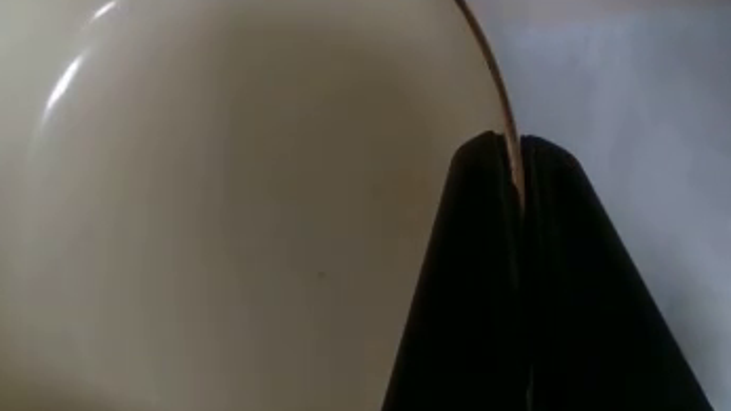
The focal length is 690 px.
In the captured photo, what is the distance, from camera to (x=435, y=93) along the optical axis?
0.465 feet

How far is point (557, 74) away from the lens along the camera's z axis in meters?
0.61

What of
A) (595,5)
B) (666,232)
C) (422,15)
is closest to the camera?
(422,15)

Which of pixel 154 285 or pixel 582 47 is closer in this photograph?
pixel 154 285

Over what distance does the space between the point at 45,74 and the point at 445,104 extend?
98 millimetres

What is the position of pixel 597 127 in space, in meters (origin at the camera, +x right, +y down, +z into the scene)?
(0.212, -0.071, 0.609)

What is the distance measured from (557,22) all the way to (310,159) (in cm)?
36.2

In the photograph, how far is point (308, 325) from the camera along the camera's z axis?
15.9cm

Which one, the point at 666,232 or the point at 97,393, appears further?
the point at 666,232

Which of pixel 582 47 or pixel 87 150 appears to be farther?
pixel 582 47

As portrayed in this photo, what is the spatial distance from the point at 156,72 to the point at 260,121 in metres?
0.03

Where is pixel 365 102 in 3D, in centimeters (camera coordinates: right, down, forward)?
(0.0, -2.3, 15.2)

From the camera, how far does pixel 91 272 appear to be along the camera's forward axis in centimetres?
17.4

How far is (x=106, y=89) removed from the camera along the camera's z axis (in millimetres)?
174

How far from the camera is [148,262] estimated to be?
172 mm

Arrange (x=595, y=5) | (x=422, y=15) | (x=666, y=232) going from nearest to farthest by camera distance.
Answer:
1. (x=422, y=15)
2. (x=595, y=5)
3. (x=666, y=232)

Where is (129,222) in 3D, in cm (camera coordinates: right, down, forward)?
(-5.5, 0.4, 17.4)

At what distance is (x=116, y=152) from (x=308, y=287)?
58 mm

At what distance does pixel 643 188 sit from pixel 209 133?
51.9cm

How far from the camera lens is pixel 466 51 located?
126 mm

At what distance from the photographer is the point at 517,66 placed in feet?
2.06

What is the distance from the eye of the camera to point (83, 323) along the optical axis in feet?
0.57

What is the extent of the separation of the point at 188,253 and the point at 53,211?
0.03 metres
